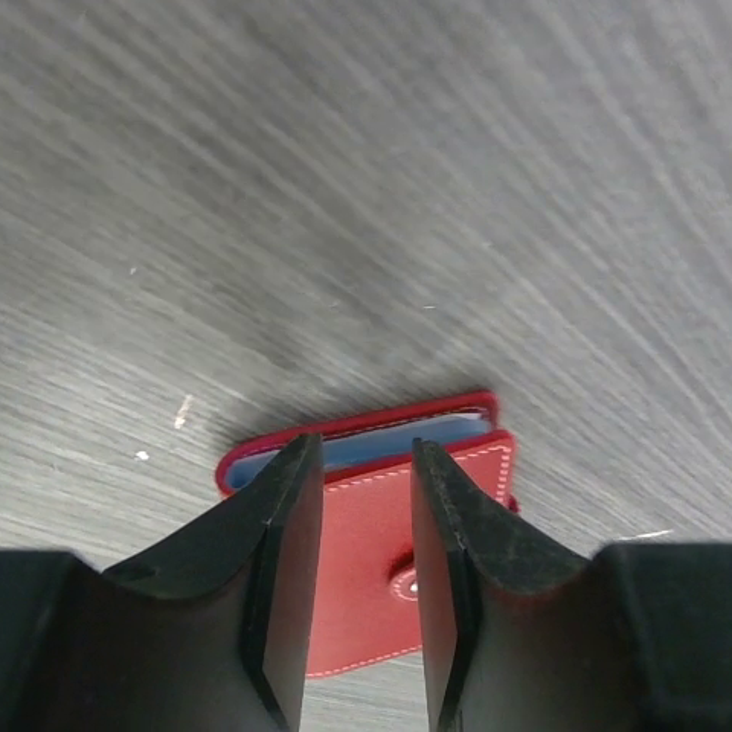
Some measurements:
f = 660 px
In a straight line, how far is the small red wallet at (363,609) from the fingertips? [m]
0.083 m
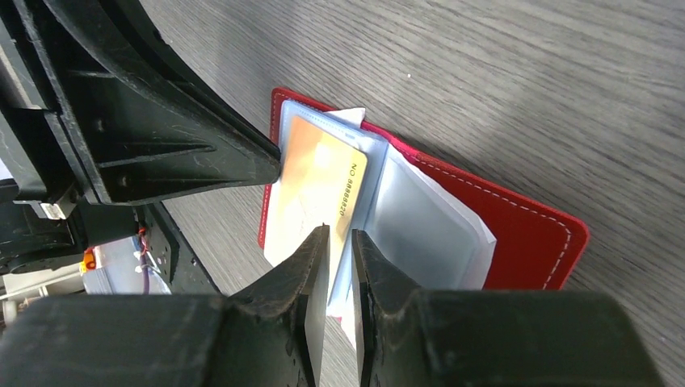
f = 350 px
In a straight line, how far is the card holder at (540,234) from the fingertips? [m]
0.077 m
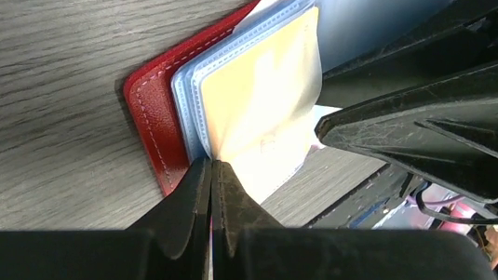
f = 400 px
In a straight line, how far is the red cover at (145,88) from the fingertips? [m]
0.044 m
